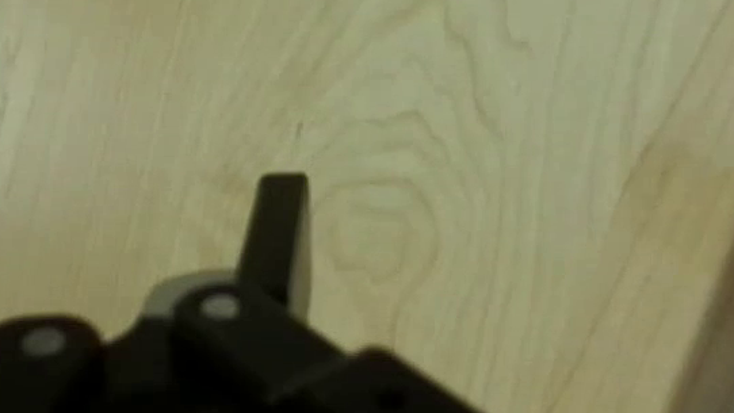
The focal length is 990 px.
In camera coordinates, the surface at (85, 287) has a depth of 33.1 centimeters.
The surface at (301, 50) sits 26.4 centimeters from the camera.
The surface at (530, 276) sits 23.5 centimeters from the camera.
